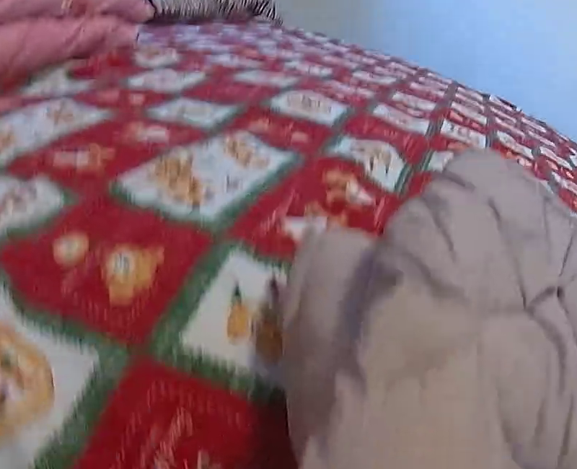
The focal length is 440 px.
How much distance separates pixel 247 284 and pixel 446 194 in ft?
0.331

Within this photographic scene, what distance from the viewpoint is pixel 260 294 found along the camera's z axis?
0.206 m

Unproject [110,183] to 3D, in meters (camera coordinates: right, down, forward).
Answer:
(-0.113, -0.038, 0.270)

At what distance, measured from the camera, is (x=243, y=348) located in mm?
176

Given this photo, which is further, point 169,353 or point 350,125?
point 350,125

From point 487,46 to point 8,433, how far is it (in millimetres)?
2127

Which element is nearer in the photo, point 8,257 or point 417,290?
point 417,290

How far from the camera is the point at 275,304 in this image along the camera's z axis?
202mm

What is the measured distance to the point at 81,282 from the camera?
0.617 feet

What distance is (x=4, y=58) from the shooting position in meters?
0.448

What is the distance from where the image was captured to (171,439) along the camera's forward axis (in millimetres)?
134

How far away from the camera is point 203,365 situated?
0.538ft

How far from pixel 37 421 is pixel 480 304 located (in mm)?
152

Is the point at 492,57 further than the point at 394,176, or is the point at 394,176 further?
the point at 492,57

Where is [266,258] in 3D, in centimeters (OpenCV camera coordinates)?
(-1.1, 1.2, 23.2)

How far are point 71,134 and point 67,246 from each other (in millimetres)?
172

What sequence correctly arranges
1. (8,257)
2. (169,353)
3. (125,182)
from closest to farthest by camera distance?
(169,353), (8,257), (125,182)

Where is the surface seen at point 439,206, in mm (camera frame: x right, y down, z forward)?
(55, -12, 158)

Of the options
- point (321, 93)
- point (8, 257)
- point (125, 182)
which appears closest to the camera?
point (8, 257)

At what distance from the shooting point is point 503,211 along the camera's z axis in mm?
183

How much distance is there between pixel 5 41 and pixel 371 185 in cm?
48.8

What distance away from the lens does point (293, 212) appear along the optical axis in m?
0.280

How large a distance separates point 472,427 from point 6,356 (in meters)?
0.163
